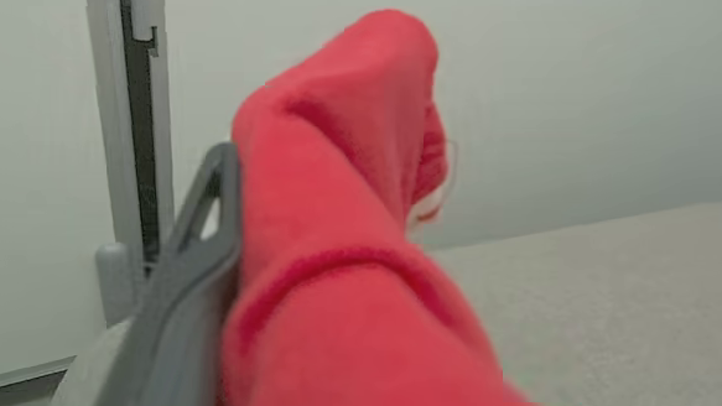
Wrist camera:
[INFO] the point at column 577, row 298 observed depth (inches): 19.9
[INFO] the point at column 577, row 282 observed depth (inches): 20.8
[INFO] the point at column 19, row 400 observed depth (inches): 30.7
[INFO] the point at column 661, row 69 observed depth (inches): 36.6
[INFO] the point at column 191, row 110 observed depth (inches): 25.7
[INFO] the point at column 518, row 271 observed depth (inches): 21.2
